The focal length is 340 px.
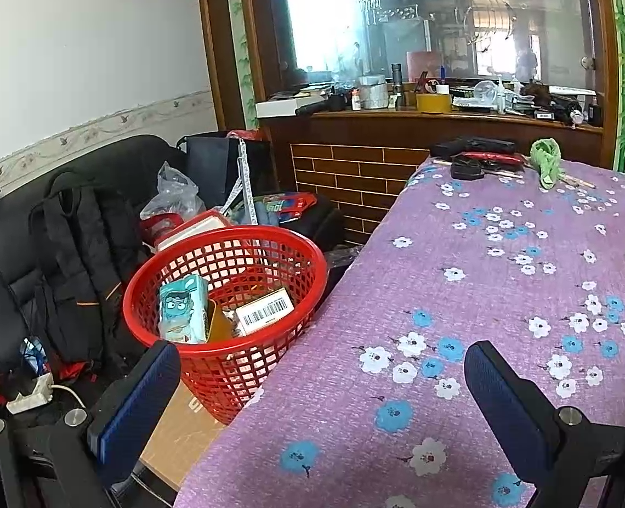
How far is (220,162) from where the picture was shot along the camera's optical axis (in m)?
1.11

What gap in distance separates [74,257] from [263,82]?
0.94 meters

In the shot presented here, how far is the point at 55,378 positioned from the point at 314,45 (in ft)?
4.75

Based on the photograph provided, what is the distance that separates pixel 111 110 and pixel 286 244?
126.2 cm

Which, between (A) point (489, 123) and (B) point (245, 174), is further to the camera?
(B) point (245, 174)

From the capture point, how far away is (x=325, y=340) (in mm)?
276

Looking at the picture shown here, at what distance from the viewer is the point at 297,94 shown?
114.2 cm

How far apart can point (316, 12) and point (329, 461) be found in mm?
1444

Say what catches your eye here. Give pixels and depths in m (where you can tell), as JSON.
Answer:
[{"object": "barcode-labelled box", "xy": [265, 311], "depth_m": 0.274}, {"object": "teal cartoon carton", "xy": [183, 311], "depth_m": 0.308}, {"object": "cluttered wooden counter", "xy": [435, 128], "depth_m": 0.883}, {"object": "backpack", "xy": [79, 265], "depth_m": 0.685}, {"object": "red mesh basket", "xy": [238, 353]}]

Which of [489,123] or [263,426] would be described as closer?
[263,426]

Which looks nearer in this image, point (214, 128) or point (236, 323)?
point (236, 323)

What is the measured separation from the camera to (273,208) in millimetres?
1134

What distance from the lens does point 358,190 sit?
45.01 inches

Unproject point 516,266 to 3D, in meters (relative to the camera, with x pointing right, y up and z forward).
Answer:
(0.227, -0.015, 0.328)

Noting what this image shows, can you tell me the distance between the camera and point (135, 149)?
1.10 metres

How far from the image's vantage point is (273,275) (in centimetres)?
41.5

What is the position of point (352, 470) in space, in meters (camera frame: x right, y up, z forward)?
(0.023, -0.131, 0.173)

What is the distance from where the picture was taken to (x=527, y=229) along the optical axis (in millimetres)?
399
